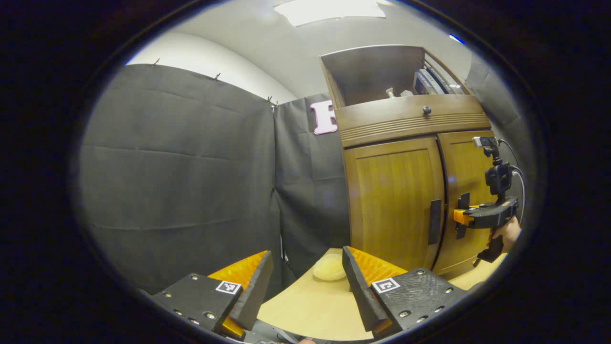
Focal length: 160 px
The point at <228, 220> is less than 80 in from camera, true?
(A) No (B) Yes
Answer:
(B)
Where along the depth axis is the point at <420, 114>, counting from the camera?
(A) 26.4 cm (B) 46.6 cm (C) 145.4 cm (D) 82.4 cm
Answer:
(A)
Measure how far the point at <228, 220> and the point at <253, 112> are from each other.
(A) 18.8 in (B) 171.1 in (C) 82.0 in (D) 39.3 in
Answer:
(D)
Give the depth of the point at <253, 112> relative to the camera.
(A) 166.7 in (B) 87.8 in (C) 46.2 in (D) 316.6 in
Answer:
(C)
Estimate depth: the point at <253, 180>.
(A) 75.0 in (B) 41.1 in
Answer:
(B)
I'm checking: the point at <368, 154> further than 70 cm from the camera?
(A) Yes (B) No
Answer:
(B)
